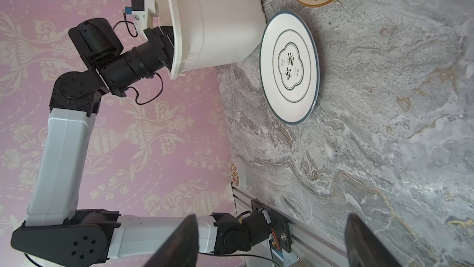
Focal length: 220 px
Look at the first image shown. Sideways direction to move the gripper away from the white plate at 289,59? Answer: left
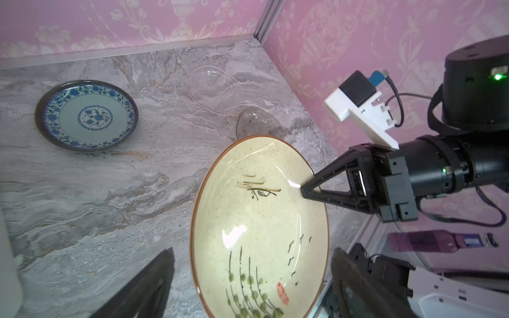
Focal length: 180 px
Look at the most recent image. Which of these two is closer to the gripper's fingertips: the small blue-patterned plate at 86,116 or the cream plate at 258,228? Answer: cream plate
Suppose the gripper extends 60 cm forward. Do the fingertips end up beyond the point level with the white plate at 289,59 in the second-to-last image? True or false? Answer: true
